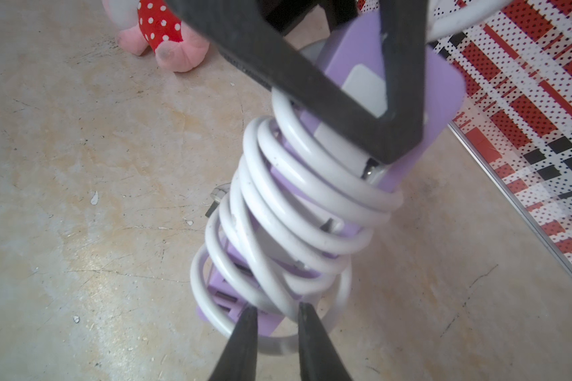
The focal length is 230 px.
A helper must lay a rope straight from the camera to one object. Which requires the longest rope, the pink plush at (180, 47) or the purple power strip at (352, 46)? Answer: the pink plush
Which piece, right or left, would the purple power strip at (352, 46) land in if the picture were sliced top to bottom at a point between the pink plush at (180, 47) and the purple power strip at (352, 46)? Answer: right
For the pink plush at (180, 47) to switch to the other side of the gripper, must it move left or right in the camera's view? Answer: right
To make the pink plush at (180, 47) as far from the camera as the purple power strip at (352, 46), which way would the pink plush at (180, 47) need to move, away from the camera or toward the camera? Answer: toward the camera
